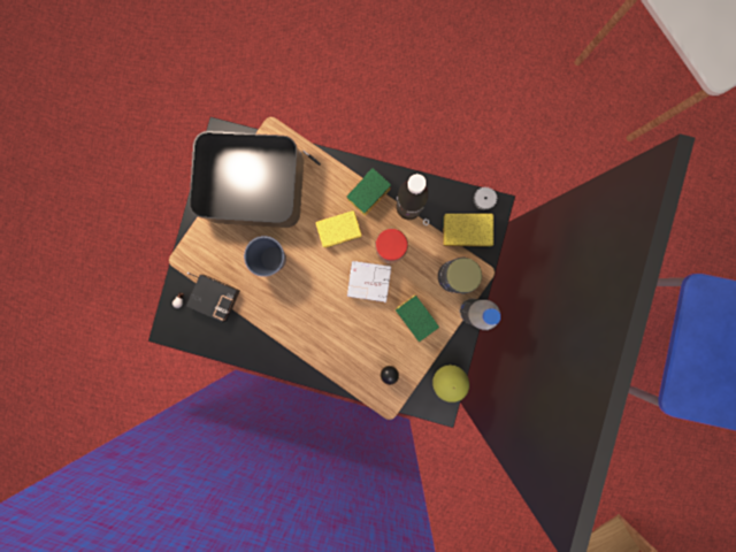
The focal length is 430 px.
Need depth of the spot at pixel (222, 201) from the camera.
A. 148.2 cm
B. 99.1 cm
B.
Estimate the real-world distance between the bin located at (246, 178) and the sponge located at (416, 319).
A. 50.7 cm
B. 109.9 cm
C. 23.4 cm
A.
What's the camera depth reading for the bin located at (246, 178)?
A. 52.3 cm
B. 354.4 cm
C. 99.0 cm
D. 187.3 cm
C.
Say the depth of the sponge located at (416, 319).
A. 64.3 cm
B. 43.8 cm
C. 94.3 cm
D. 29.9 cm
C.
